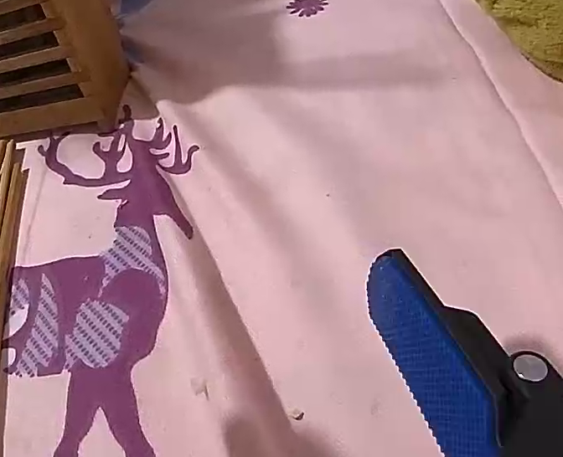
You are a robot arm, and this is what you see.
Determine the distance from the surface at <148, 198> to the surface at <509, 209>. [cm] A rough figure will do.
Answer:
16 centimeters
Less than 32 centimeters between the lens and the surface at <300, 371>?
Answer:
yes
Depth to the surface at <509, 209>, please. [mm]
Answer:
191 millimeters
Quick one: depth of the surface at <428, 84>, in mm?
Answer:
238 millimeters
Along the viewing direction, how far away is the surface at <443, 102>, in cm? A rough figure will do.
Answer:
23 centimeters
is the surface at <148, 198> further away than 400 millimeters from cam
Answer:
no
